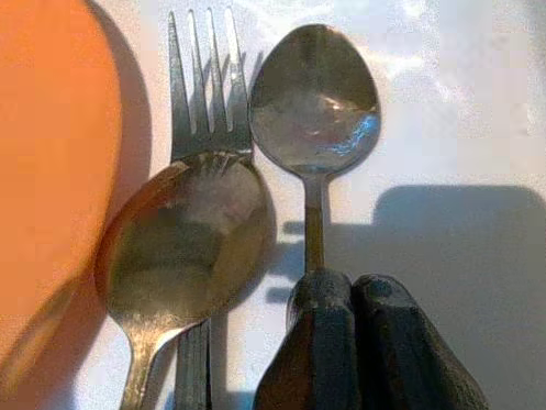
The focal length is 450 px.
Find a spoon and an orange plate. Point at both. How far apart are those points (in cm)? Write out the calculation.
Spoon: at (314, 108), depth ≈ 13.0 cm
Orange plate: at (42, 85), depth ≈ 12.7 cm
Difference across the image ≈ 7.9 cm
Depth difference = 13.0 − 12.7 = 0.3 cm
Straight-line distance = √(difference across the image² + depth difference²) = √(7.9² + 0.3²) = 7.9 cm
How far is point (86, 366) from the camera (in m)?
0.098
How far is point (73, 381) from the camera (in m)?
0.097
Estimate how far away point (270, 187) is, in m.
0.120
